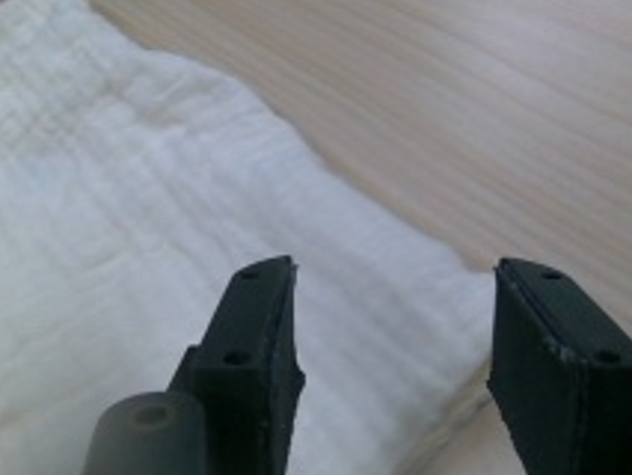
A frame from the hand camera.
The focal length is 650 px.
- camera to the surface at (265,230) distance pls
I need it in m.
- 0.189 m.
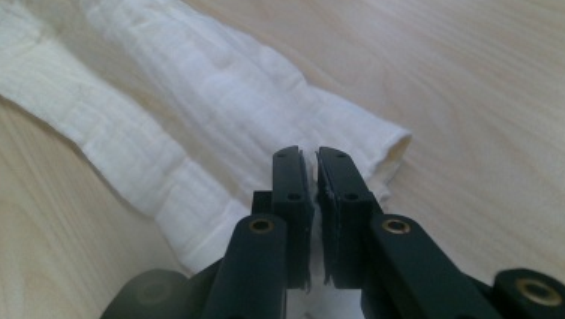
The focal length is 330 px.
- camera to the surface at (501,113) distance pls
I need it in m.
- 0.150 m.
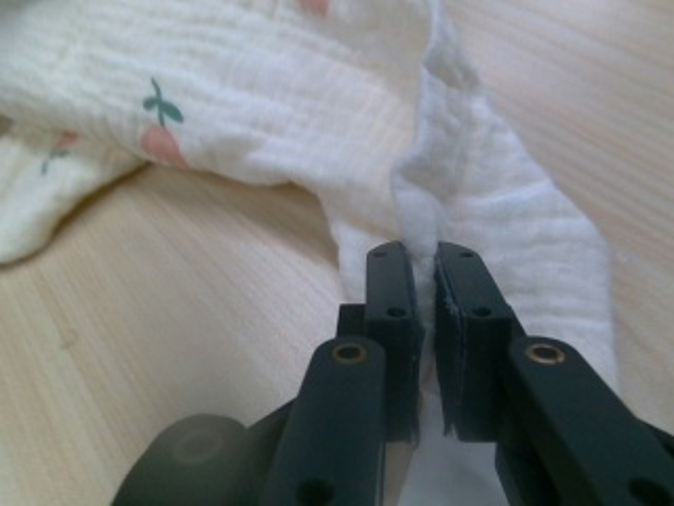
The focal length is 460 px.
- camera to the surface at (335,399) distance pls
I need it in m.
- 0.060 m.
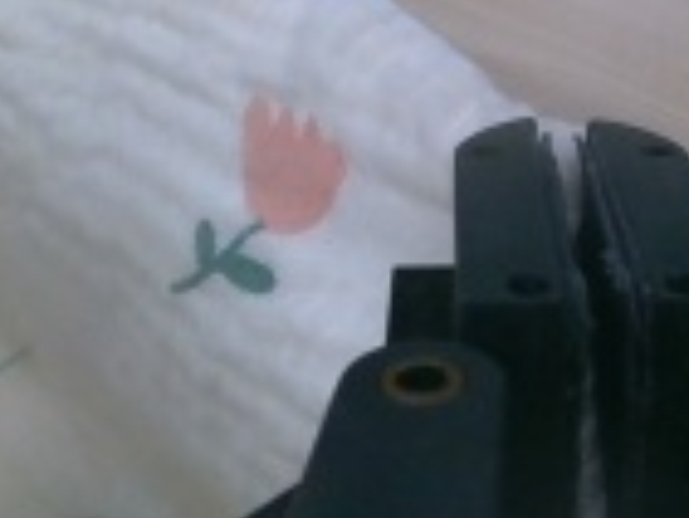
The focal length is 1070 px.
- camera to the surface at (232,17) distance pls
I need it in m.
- 0.168 m.
